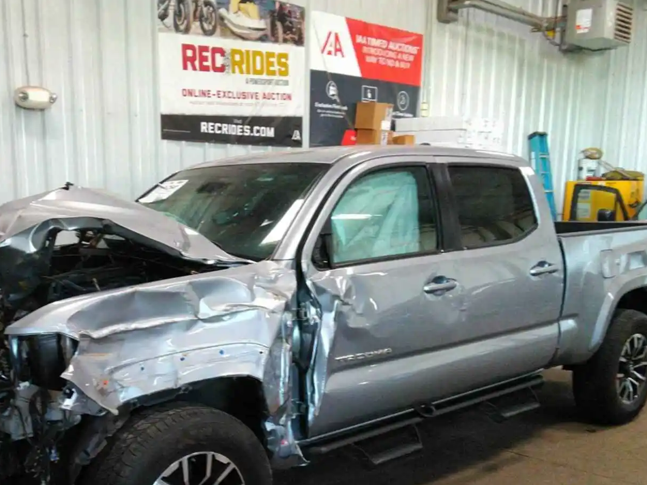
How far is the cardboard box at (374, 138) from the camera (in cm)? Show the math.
Edge pixels: (356, 136), (391, 136)
Physical size ≈ 40.8 cm
Size in pixels = 391 - 356 = 35 px
Focal length ≈ 700 px
Depth = focal length × physical size / size in pixels = 700 × 40.8 / 35 = 816.0 cm
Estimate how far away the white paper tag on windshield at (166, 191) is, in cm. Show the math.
Edge pixels: (138, 202), (188, 181)
Physical size ≈ 29.9 cm
Size in pixels = √((188 - 138)² + (202 - 181)²) = 54 px
Depth = focal length × physical size / size in pixels = 700 × 29.9 / 54 = 387.6 cm
